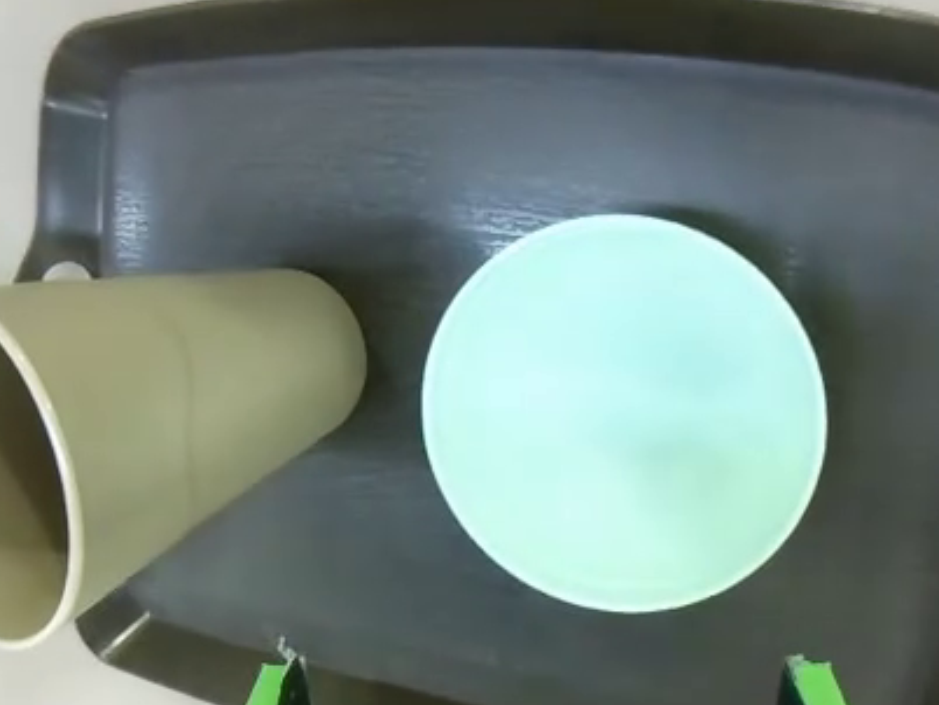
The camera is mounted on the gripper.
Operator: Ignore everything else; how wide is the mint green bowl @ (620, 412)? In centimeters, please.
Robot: Something like 11.4 centimeters.
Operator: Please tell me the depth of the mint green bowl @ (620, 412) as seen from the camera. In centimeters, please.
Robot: That's 27.7 centimeters.
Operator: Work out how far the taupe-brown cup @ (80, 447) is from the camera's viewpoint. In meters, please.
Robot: I'd estimate 0.157 meters.
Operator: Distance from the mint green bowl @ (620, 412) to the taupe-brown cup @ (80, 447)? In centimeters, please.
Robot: It's about 17.1 centimeters.
